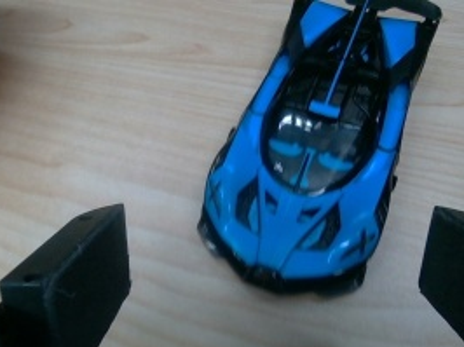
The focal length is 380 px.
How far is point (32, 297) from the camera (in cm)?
6.2
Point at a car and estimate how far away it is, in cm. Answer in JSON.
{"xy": [302, 178], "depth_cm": 14.2}
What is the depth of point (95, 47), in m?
0.216
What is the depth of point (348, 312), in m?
0.140
